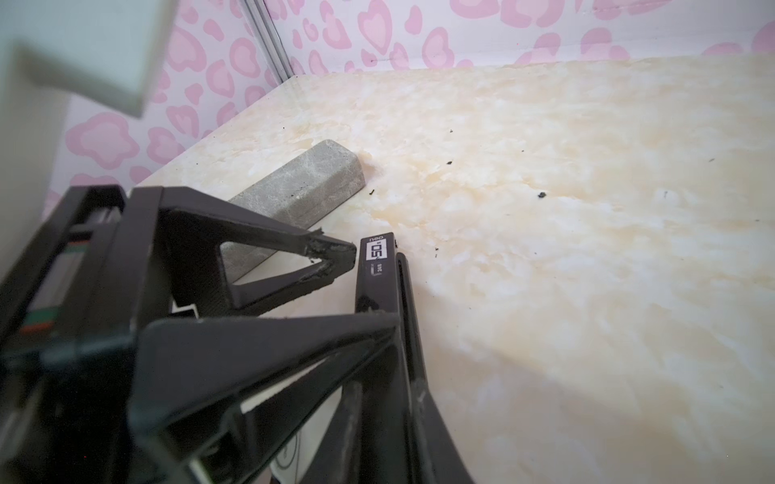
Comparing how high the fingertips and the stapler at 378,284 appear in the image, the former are lower.
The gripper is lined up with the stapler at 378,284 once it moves 0.1 in to the left and 0.1 in up.
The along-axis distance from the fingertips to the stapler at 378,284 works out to 2.4 in.
